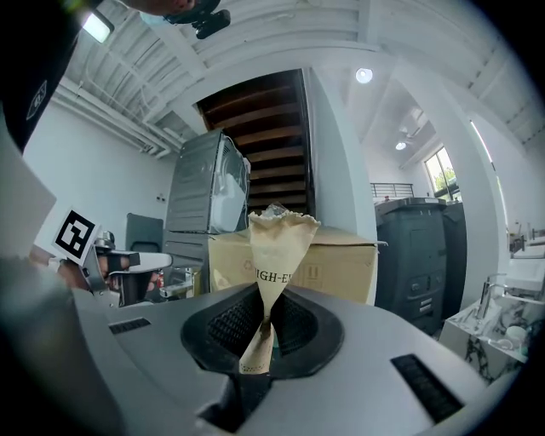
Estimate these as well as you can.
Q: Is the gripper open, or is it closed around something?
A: The gripper appears to be closed on a crumpled paper item.
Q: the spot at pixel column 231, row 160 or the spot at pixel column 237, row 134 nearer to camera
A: the spot at pixel column 231, row 160
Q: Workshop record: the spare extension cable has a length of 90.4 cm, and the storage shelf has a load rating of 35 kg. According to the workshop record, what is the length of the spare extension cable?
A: 90.4 cm
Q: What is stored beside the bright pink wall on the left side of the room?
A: The wall on the left is white, not pink.
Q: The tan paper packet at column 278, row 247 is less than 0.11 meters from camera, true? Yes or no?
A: yes
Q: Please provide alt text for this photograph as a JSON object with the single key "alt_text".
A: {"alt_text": "Fisheye view from a gripper in a white-walled room with a high ceiling, with a cardboard box and large grey containers in the background."}
